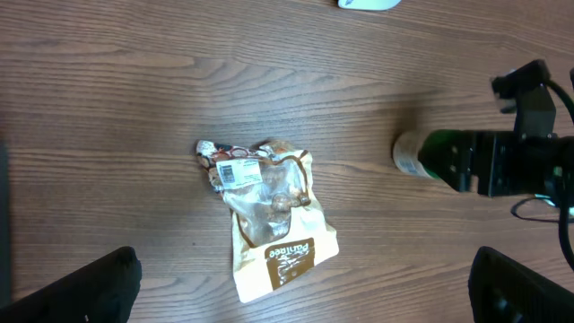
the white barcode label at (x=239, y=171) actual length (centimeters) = 4.8
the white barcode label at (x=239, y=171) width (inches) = 1.3
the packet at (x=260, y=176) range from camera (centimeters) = 35.4
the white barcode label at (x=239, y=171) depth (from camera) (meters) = 0.347
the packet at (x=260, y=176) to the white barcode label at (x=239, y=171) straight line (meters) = 0.026
